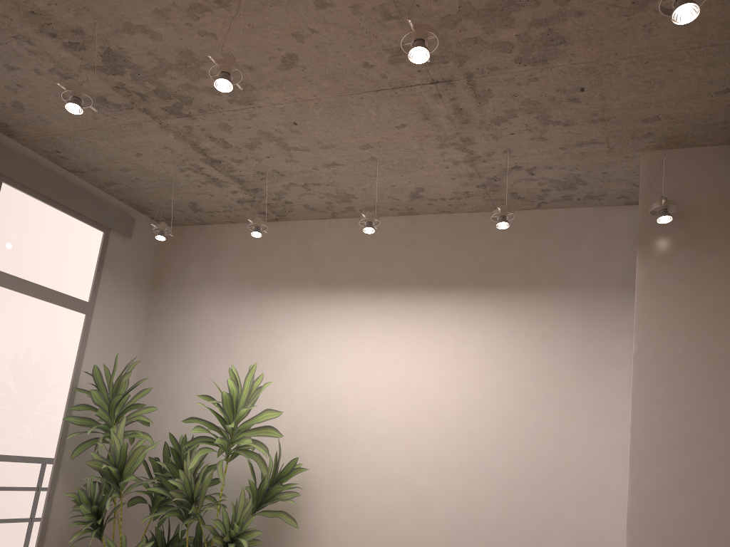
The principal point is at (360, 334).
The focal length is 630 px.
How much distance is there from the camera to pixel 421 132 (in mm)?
3569

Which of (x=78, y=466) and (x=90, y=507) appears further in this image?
(x=78, y=466)

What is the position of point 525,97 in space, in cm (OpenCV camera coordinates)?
(82, -118, 313)

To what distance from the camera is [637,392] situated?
3.21m

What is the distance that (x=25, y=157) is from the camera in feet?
14.5

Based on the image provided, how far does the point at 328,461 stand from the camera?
15.0ft

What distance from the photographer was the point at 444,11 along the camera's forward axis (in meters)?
2.61

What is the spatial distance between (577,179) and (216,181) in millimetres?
2505

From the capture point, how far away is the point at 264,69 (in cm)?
317

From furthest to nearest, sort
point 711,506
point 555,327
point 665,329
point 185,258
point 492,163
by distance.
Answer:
point 185,258 → point 555,327 → point 492,163 → point 665,329 → point 711,506

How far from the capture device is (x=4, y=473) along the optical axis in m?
4.36

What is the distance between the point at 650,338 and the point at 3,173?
417cm

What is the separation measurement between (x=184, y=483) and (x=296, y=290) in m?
1.78

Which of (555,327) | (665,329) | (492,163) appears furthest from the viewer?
(555,327)

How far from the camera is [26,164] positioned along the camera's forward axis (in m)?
4.38

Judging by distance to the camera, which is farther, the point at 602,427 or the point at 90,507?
the point at 90,507

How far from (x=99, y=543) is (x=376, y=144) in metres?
3.88

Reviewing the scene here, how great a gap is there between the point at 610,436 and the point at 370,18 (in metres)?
2.75

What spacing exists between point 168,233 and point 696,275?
3.46 metres

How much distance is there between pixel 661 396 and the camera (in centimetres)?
316

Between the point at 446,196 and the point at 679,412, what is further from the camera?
the point at 446,196

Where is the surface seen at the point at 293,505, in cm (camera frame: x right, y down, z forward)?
(-49, 125, 459)

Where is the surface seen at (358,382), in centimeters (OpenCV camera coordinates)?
(-1, 35, 462)
